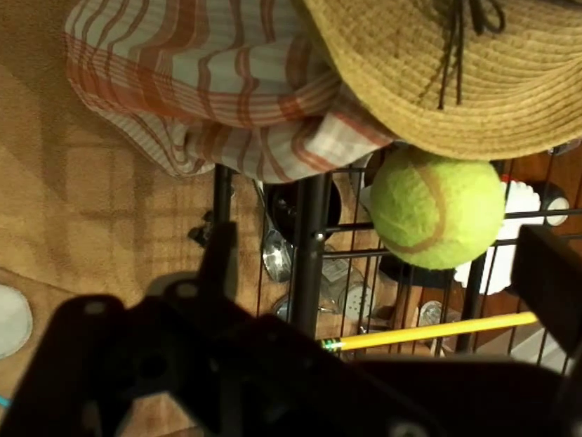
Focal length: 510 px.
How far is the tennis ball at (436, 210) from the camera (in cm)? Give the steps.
Real size: about 6.0 cm
Edge pixels: (370, 197), (501, 224)
Size in pixels = sqrt((501 - 370)^2 + (224 - 197)^2) = 134 px
Distance = focal length * real size / size in pixels = 510 * 6.0 / 134 = 22.8 cm
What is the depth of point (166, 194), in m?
0.556
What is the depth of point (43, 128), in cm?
49.6
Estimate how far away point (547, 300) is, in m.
0.139
